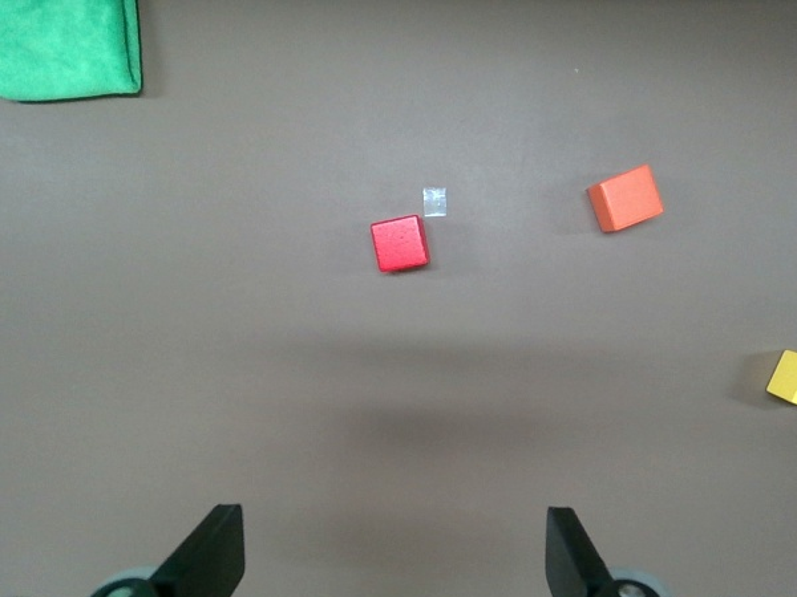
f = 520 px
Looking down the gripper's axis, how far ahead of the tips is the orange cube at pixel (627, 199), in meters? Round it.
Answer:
0.34 m.
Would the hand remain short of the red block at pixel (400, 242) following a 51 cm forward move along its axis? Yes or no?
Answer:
No.
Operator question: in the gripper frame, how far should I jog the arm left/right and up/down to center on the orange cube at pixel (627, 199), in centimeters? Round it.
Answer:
20 cm to the right, 15 cm up.
